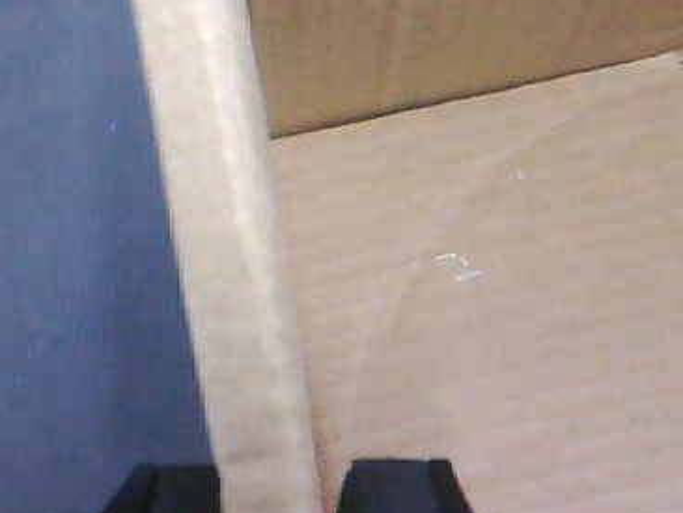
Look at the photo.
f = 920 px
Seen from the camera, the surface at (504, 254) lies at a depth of 30.8 centimetres.
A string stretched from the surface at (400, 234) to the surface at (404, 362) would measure 4.5 centimetres.
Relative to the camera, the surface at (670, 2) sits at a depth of 30.4 centimetres.
